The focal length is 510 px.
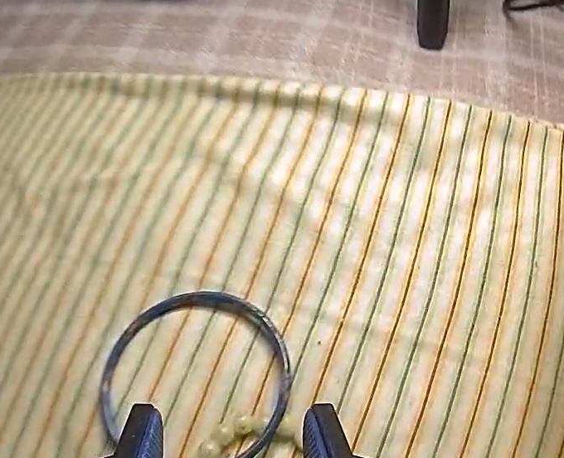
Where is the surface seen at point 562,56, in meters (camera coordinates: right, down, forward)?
(0.150, -0.095, 0.233)

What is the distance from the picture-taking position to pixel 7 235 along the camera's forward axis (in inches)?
8.41

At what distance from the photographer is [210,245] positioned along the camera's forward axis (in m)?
0.199

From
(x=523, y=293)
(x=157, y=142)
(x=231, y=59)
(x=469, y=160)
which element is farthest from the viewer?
(x=231, y=59)

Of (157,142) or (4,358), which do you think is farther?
(157,142)

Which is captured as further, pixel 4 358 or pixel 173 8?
pixel 173 8

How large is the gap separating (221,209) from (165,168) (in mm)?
35

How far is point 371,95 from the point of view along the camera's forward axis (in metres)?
0.217

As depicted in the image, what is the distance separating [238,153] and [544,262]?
0.436 ft

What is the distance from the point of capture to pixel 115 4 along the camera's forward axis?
0.283 m

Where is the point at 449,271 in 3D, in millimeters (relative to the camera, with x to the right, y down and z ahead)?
(63, 15, 183)

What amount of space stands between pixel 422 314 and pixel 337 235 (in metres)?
0.044

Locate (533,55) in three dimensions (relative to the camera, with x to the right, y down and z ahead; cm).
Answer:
(13.2, -9.3, 23.4)

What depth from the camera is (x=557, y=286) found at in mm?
175

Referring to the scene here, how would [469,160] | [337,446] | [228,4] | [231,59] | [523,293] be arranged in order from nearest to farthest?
[337,446] < [523,293] < [469,160] < [231,59] < [228,4]

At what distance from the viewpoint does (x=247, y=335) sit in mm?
181

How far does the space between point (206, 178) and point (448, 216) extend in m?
0.100

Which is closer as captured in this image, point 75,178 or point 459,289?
point 459,289

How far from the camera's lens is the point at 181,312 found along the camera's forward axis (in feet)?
0.616

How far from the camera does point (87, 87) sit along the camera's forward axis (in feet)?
0.809

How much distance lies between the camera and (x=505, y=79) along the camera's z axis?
0.226 m

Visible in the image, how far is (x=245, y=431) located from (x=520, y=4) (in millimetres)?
267

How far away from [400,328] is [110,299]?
0.366ft
